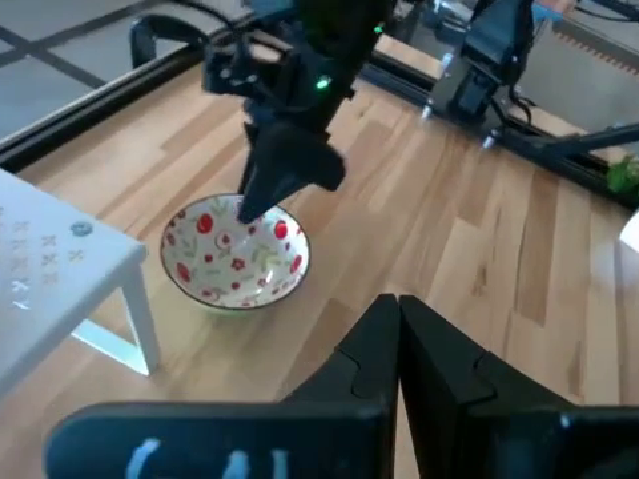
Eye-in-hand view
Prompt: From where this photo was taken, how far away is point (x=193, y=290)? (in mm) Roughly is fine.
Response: Somewhere near 375 millimetres.

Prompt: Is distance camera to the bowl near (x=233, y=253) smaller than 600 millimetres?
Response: Yes.

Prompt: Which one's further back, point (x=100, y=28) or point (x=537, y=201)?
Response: Point (x=100, y=28).

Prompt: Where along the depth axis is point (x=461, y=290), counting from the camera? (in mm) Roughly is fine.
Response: 458 millimetres.

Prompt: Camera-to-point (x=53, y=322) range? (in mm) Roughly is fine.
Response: About 201 millimetres.

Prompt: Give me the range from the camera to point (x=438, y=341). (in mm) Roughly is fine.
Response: About 77 millimetres from the camera.

